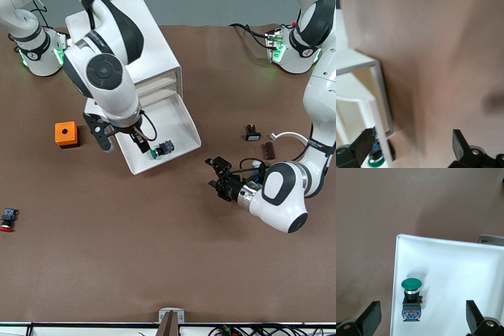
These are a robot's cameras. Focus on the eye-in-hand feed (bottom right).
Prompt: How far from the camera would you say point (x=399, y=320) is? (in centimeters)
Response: Maybe 31.6 centimeters.

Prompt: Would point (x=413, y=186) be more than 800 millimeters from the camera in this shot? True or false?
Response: false

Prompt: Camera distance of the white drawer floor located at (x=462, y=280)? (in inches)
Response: Around 11.3 inches.

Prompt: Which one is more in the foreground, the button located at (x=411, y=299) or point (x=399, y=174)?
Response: The button located at (x=411, y=299) is closer to the camera.

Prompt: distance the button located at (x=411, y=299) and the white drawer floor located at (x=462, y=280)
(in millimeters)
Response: Just about 107 millimeters.

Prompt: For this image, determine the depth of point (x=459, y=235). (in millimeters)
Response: Roughly 359 millimeters from the viewpoint.

